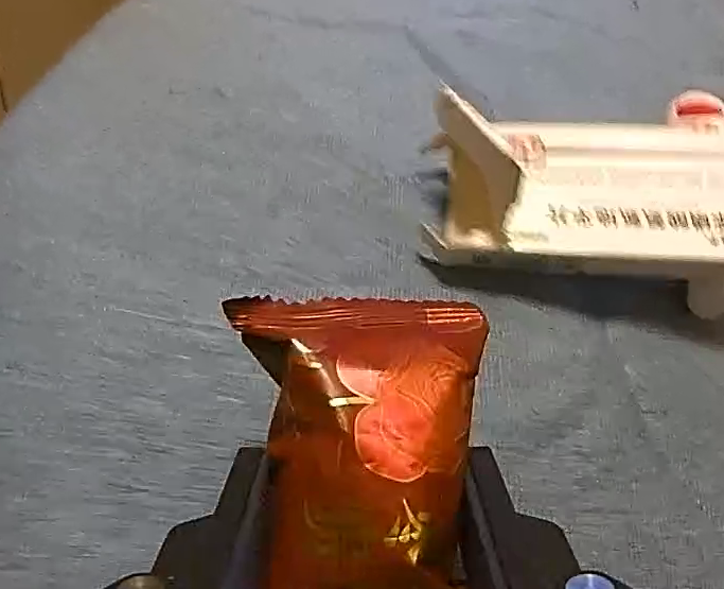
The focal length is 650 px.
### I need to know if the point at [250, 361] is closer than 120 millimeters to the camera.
no

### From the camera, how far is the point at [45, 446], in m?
0.14 meters

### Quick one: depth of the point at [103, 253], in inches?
7 inches

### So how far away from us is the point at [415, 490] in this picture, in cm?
10 centimeters

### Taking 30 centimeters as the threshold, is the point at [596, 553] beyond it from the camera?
no

